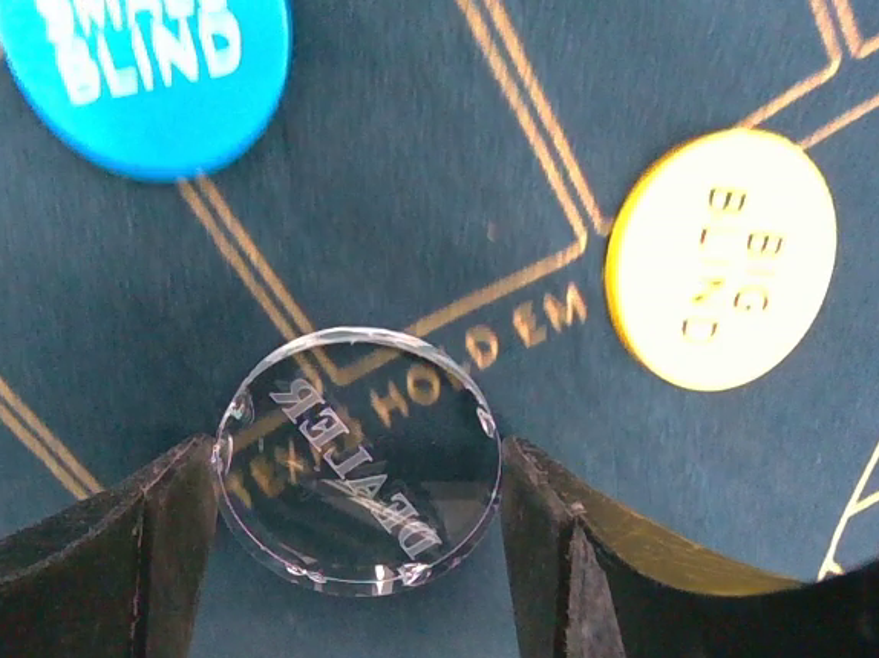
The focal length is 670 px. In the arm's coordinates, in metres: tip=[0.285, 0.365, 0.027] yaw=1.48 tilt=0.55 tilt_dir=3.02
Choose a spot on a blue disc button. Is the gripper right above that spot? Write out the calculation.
Blue disc button: pixel (150, 77)
Going straight down, the gripper lands at: (358, 450)
Offset right in the image ≈ -0.035 m
Offset up in the image ≈ 0.077 m
Image right, in the arm's axes = (cos(yaw), sin(yaw)) = (cos(1.48), sin(1.48)) = (0.091, 0.996)
Image up, in the arm's axes = (-sin(yaw), cos(yaw)) = (-0.996, 0.091)
Move = offset right × image right + offset up × image up = -0.035 × (0.091, 0.996) + 0.077 × (-0.996, 0.091) = (-0.080, -0.028) m
New position = tip + move = (0.285, 0.365) + (-0.080, -0.028) = (0.205, 0.337) m
Distance to move = √((-0.080)² + (-0.028)²) = 0.085 m
Lined up (within 0.02 m)? 0.085 ≥ 0.02, so no
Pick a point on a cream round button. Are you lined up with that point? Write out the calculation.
Cream round button: pixel (723, 241)
Going straight down, the gripper lands at: (358, 450)
Offset right in the image ≈ 0.073 m
Offset up in the image ≈ 0.048 m
Image right, in the arm's axes = (cos(yaw), sin(yaw)) = (cos(1.48), sin(1.48)) = (0.091, 0.996)
Image up, in the arm's axes = (-sin(yaw), cos(yaw)) = (-0.996, 0.091)
Move = offset right × image right + offset up × image up = 0.073 × (0.091, 0.996) + 0.048 × (-0.996, 0.091) = (-0.041, 0.077) m
New position = tip + move = (0.285, 0.365) + (-0.041, 0.077) = (0.244, 0.442) m
Distance to move = √((-0.041)² + 0.077²) = 0.087 m
Lined up (within 0.02 m)? 0.087 ≥ 0.02, so no
